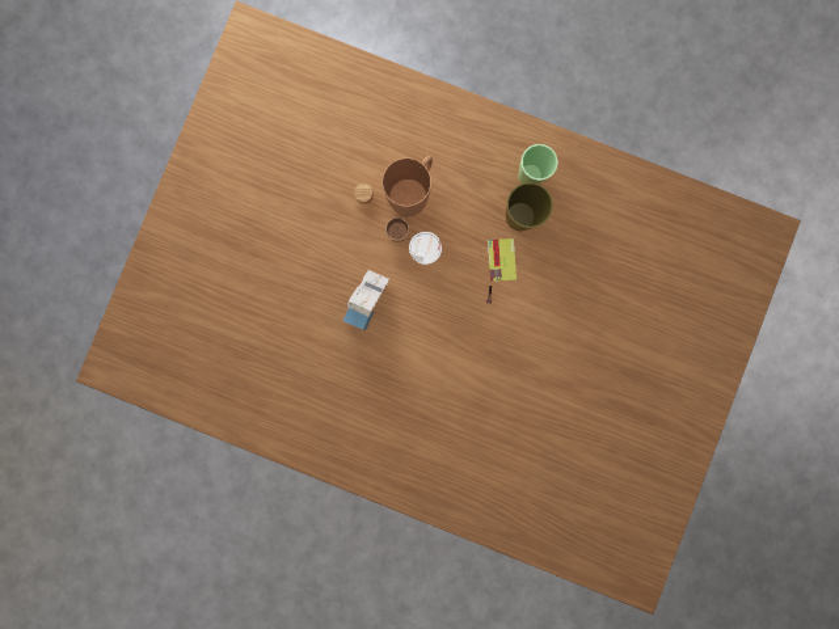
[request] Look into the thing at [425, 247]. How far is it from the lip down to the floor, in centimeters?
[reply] 0.8
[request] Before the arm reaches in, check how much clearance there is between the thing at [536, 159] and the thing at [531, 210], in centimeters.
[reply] 1.1
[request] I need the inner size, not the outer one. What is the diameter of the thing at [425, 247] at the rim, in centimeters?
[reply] 6.1
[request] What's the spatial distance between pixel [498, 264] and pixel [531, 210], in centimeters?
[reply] 13.1
